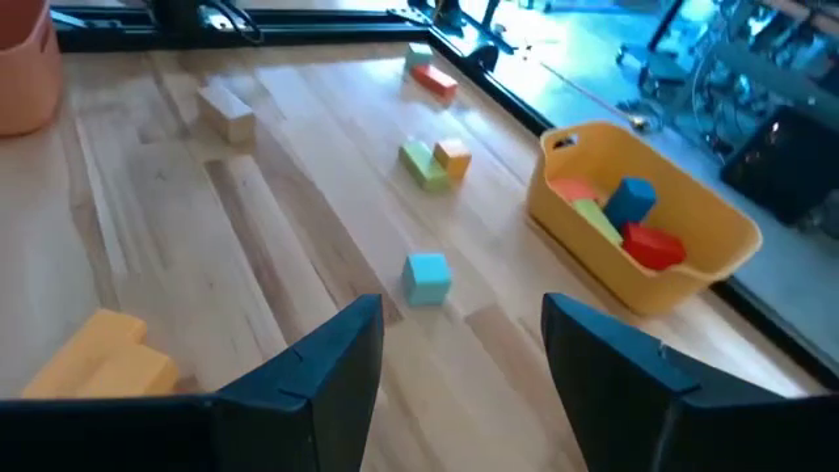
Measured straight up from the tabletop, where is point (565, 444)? 0 mm
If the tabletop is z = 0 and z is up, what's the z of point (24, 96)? 29 mm
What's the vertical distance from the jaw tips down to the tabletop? 193 mm
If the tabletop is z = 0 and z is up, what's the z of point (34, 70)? 47 mm
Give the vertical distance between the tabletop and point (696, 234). 42 mm
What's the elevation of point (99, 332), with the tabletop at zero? 16 mm
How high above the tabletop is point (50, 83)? 27 mm
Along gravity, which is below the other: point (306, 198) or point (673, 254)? point (306, 198)
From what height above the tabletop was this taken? 279 mm
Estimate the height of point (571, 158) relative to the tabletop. 41 mm
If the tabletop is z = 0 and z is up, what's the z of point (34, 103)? 21 mm
